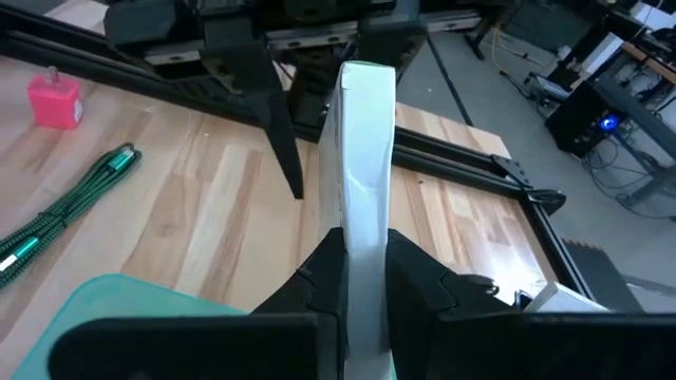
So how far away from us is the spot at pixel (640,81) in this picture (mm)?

3199 mm

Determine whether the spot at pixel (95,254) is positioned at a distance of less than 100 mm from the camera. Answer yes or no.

No

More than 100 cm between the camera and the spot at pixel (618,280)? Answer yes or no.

Yes

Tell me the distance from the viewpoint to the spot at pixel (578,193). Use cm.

250.6 cm

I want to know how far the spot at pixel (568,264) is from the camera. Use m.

0.454 m

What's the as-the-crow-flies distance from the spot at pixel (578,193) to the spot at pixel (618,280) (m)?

0.796 m

